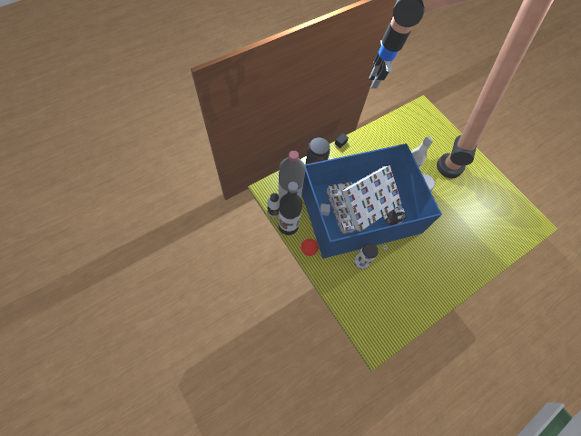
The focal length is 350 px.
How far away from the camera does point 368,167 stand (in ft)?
4.529

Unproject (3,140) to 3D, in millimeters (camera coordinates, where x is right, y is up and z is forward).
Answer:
(-1760, 475, 2156)

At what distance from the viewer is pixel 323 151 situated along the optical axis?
4.273 feet

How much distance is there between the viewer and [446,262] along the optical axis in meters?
1.296

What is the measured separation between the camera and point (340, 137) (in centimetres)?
146.9

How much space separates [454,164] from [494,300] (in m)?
0.934

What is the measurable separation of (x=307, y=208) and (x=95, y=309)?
4.046ft

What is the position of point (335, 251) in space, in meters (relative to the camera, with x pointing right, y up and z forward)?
(0.157, -0.116, 1.233)

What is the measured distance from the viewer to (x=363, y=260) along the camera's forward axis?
1185 mm

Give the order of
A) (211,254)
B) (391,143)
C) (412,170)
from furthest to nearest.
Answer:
(211,254) > (391,143) > (412,170)

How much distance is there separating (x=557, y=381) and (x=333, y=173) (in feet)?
5.147

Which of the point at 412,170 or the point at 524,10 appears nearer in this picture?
the point at 524,10

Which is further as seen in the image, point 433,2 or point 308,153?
point 308,153

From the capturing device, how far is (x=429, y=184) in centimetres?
130.3

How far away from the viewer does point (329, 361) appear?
5.659ft

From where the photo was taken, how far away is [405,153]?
1320mm

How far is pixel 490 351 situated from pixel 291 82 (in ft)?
5.385

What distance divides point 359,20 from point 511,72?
701 millimetres

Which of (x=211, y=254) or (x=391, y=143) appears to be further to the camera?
(x=211, y=254)

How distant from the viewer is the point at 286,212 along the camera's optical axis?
113.9 centimetres

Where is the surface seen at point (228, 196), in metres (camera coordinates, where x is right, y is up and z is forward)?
(-0.361, 0.124, 2.044)

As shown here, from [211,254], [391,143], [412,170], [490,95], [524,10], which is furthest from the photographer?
[211,254]

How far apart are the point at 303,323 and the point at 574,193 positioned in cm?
188.9
